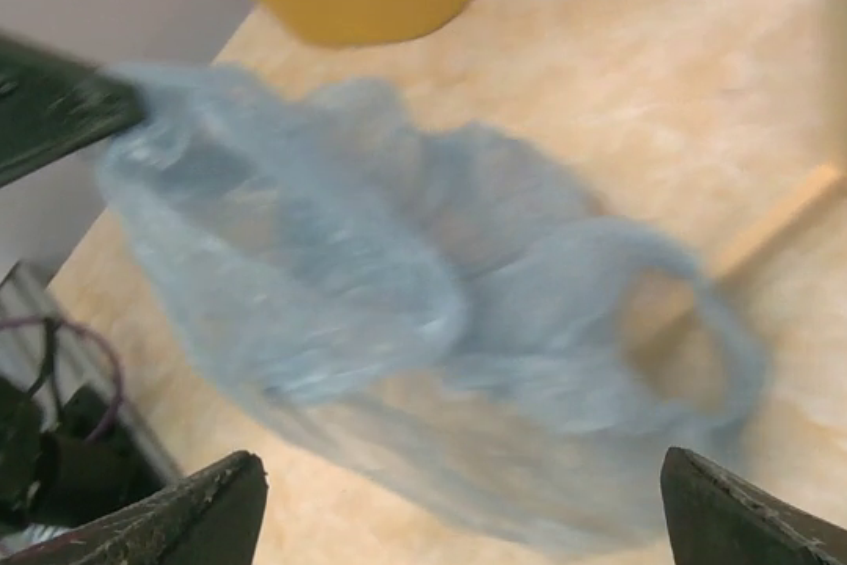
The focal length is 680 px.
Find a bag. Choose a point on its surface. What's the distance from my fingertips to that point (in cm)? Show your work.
Where the fingertips would meet: pixel (462, 464), depth ≈ 14.9 cm
Bag: pixel (411, 319), depth ≈ 23.9 cm
Ahead = object depth - fingertip depth = 23.9 - 14.9 = 9.0 cm
Right of the fingertips ≈ -2.0 cm
Down from the fingertips ≈ -3.8 cm
Distance = √(ahead² + right² + down²) = √(9.0² + (-2.0)² + (-3.8)²) = 10.0 cm
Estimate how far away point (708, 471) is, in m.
0.125
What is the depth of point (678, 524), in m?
0.138
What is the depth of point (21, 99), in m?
0.208
